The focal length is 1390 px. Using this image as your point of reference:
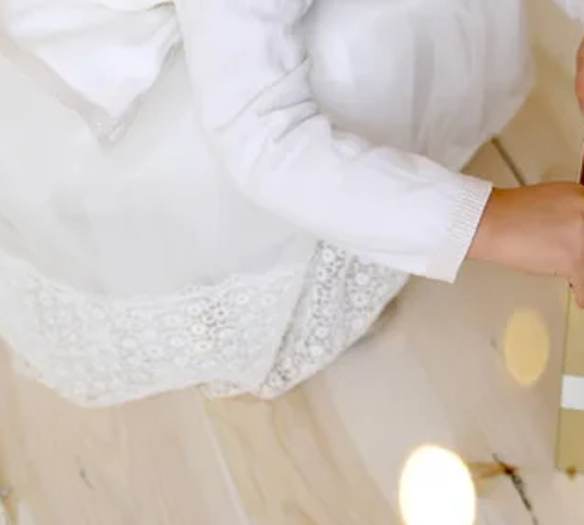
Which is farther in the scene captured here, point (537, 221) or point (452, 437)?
point (452, 437)

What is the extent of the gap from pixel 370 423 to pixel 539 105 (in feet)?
1.27

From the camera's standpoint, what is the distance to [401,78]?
3.27 feet

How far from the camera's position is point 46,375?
1092mm

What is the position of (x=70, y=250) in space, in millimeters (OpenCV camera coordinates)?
(-158, -9, 1005)

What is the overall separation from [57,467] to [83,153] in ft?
0.82

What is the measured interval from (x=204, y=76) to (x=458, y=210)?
174mm

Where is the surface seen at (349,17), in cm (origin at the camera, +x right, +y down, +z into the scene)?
(4, -17, 96)

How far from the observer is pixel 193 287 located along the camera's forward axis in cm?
102

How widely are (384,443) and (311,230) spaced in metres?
0.24

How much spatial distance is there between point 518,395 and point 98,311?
0.33 m

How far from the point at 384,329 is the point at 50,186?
307 millimetres

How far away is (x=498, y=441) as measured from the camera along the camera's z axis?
41.1 inches

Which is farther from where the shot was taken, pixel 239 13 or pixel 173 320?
pixel 173 320

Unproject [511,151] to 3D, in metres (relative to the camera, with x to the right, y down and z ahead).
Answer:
(0.20, -0.10, 1.25)

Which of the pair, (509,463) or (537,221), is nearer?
(537,221)

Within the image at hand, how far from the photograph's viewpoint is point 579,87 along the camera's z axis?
99 centimetres

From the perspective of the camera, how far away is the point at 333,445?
105 cm

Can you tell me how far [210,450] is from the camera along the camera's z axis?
3.47 feet

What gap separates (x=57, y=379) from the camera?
3.56 ft

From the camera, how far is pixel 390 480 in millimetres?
1027
